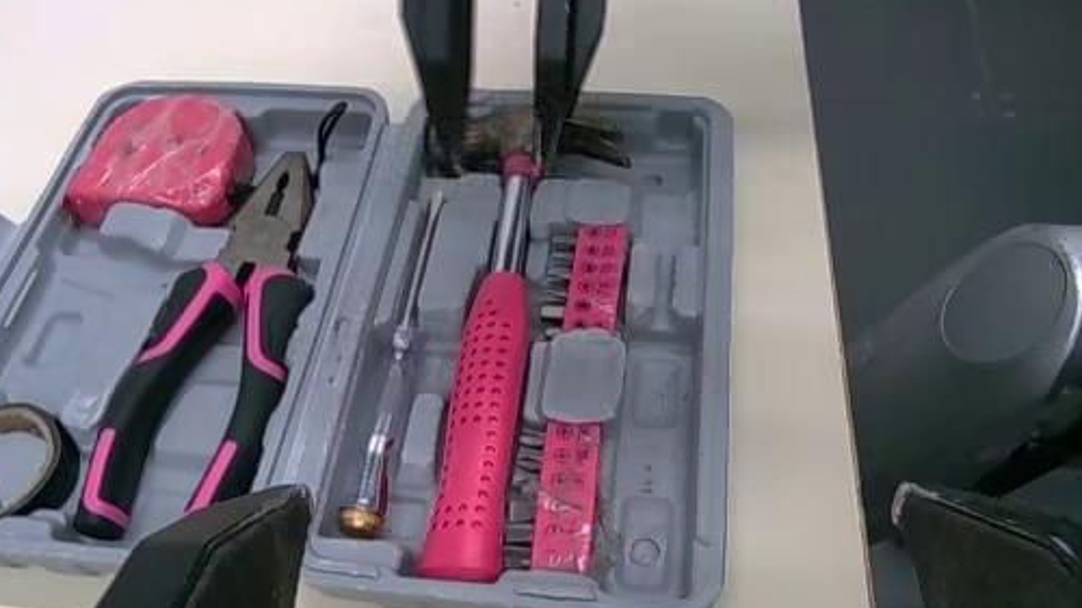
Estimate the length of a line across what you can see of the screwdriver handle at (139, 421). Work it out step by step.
Physical size: about 9.6 cm
Edge pixels: (82, 533), (220, 266)
Apparent size = sqrt((220 - 82)^2 + (533 - 266)^2) = 301 px
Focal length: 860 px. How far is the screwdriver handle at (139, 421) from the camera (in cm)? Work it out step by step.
Depth = focal length * physical size / apparent size = 860 * 9.6 / 301 = 27.4 cm
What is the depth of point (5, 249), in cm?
29.2
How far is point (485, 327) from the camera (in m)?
0.263
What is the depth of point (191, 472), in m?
0.261
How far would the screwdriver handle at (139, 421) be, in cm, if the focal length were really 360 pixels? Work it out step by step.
Depth = focal length * physical size / apparent size = 360 * 9.6 / 301 = 11.5 cm
